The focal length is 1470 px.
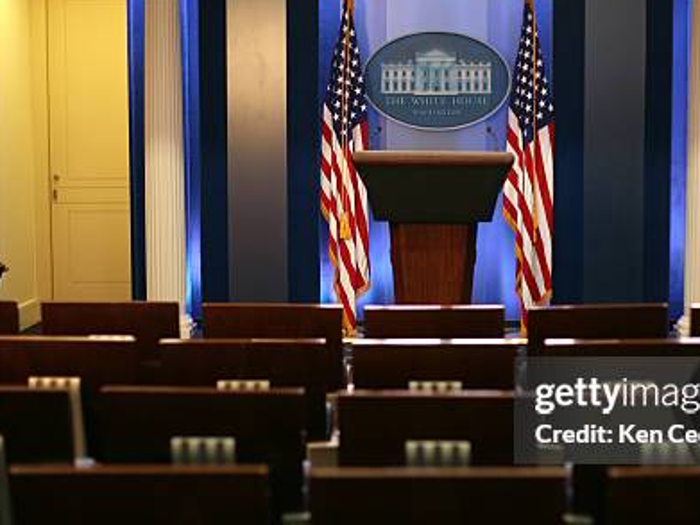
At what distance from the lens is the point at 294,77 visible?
10741 mm

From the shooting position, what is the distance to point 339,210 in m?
10.3

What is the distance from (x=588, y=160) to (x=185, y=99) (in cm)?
297

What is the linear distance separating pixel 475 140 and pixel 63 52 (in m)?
3.55

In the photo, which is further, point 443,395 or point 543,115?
point 543,115

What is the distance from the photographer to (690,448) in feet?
13.6

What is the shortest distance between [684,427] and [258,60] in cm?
684

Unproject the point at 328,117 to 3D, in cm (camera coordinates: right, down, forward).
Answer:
(-15, -103, 1044)

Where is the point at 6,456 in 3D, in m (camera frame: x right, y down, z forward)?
(-0.88, 0.50, 3.81)

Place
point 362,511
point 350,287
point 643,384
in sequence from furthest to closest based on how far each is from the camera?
1. point 350,287
2. point 643,384
3. point 362,511

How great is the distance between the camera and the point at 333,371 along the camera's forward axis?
16.1 feet

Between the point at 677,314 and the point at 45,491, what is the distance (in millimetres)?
8540

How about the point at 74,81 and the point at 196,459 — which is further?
the point at 74,81

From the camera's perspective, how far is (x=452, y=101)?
10.7 m

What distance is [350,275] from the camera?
1031 centimetres

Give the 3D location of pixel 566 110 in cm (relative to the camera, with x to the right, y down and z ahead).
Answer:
(158, -111, 1072)

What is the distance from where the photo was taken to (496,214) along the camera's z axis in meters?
10.8

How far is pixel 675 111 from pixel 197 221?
363cm

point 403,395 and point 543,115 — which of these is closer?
point 403,395

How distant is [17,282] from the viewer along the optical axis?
1155 cm

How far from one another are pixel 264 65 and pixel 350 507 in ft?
26.6

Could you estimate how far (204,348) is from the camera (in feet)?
15.3

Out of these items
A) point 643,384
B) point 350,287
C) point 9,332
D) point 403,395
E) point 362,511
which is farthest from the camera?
point 350,287
